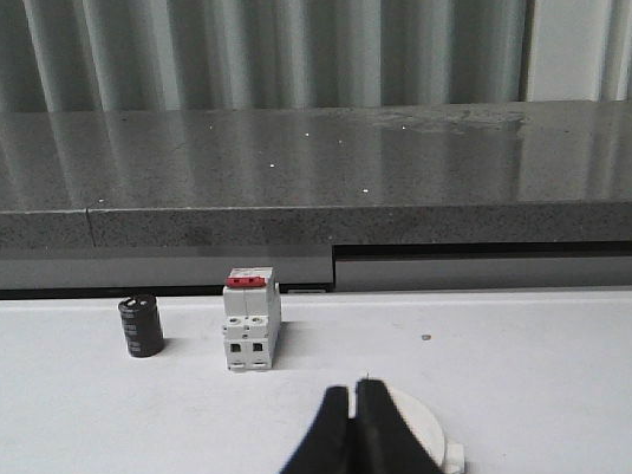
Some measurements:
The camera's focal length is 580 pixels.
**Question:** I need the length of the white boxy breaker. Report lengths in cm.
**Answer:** That's around 8.3 cm.

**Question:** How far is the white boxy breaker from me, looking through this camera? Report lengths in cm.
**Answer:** Looks like 46.2 cm.

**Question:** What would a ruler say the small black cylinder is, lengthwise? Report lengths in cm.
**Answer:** Maybe 5.3 cm.

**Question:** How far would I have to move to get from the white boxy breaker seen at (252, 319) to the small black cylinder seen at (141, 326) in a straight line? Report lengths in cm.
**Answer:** Straight line: 10.0 cm.

